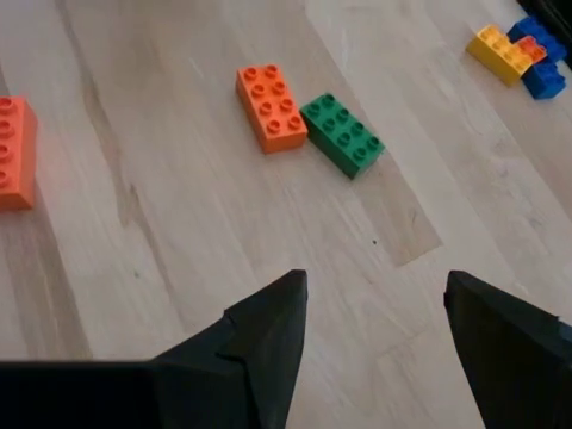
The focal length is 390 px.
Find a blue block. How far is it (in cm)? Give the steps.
Pixel: (542, 79)
Opposite edges: (533, 66), (554, 95)
Span in pixels = √((554 - 533)² + (95 - 66)²) = 36 px
Physical span ≈ 3.8 cm
Distance = focal length × physical span / span in pixels = 390 × 3.8 / 36 = 41.2 cm
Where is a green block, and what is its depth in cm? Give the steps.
Pixel: (341, 137)
Opposite edges: (308, 104), (369, 164)
Span in pixels = √((369 - 308)² + (164 - 104)²) = 86 px
Physical span ≈ 6.5 cm
Distance = focal length × physical span / span in pixels = 390 × 6.5 / 86 = 29.5 cm
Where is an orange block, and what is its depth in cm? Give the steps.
Pixel: (262, 88)
Opposite edges: (252, 67), (288, 147)
Span in pixels = √((288 - 252)² + (147 - 67)²) = 88 px
Physical span ≈ 6.6 cm
Distance = focal length × physical span / span in pixels = 390 × 6.6 / 88 = 29.2 cm
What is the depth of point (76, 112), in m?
0.251
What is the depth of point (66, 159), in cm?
23.7
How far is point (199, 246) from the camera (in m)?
0.240
